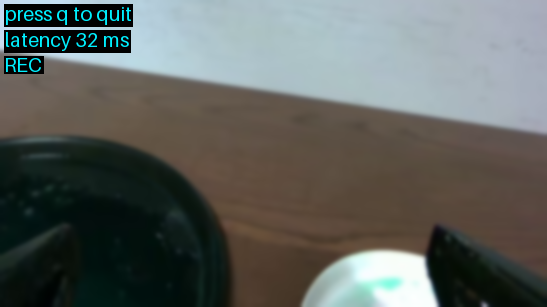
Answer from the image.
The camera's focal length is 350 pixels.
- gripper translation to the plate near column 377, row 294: right: 10.1 cm; down: 16.2 cm; forward: 12.5 cm
